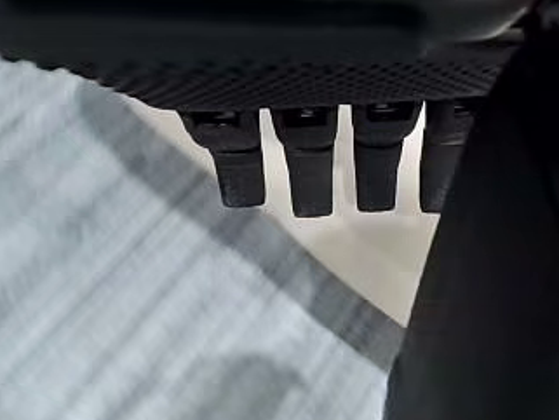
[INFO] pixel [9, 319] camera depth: 590 millimeters
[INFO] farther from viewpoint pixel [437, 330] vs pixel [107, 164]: pixel [107, 164]
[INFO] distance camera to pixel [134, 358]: 591 millimeters
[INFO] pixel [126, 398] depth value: 583 millimeters
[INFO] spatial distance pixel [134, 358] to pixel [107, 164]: 214 millimeters
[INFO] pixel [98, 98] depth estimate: 642 millimeters
